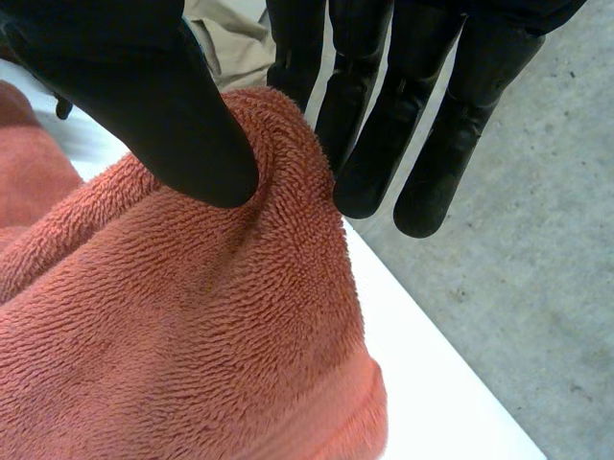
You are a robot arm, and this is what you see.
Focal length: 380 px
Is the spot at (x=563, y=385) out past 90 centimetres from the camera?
no

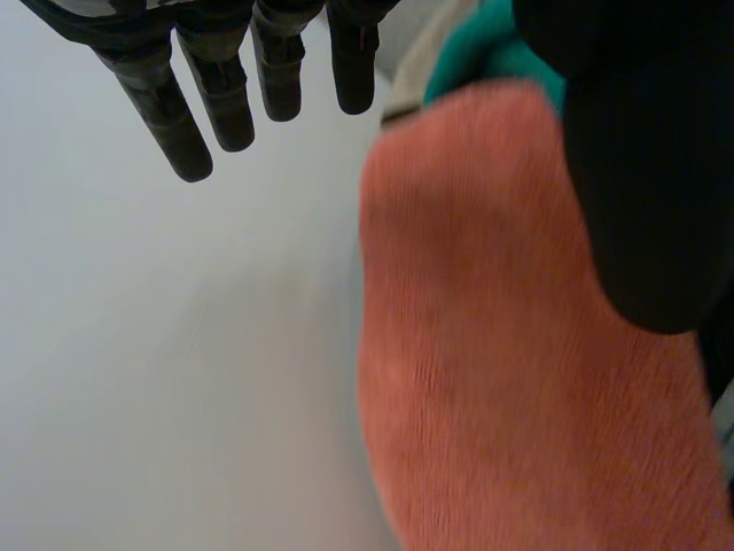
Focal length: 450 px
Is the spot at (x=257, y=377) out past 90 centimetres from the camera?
no

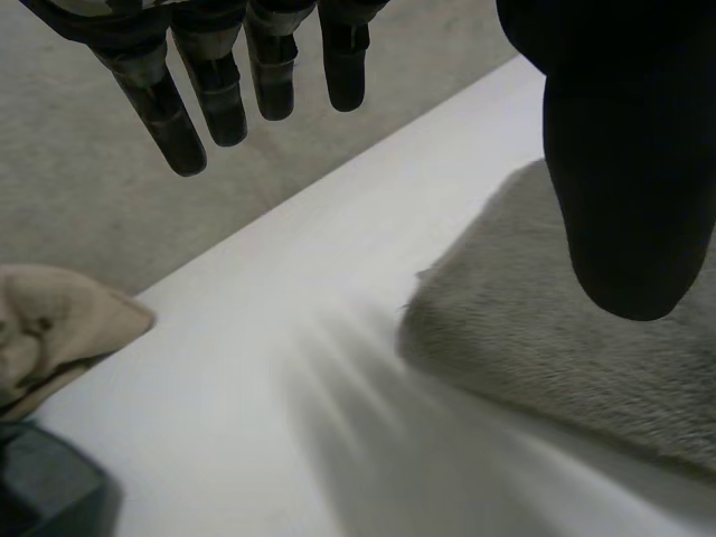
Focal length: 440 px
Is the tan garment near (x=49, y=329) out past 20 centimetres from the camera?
yes

